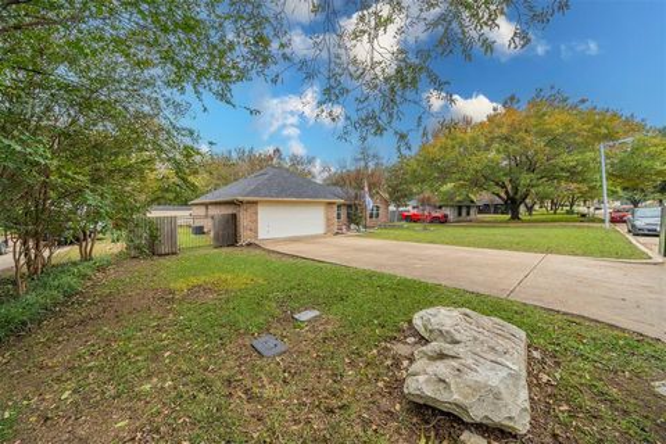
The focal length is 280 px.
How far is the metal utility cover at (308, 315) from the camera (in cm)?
410.9
